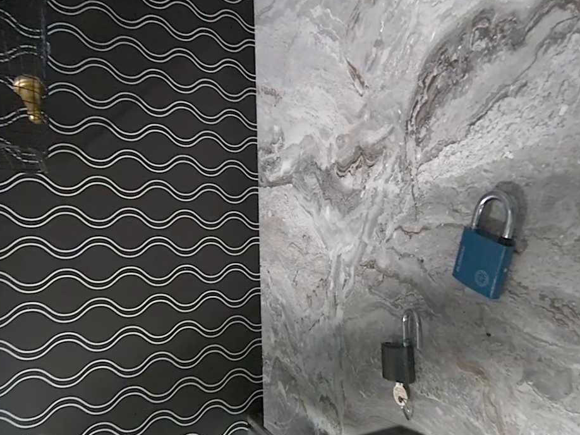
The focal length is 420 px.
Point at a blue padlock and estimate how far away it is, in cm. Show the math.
Pixel: (484, 252)
Edges: (461, 237), (512, 248)
Apparent span = sqrt((512 - 461)^2 + (248 - 237)^2) = 52 px
Actual span: about 3.4 cm
Depth = focal length * actual span / apparent span = 420 * 3.4 / 52 = 27.5 cm
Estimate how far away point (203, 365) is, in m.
0.678
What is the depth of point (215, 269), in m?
0.695
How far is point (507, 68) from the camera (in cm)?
27.3
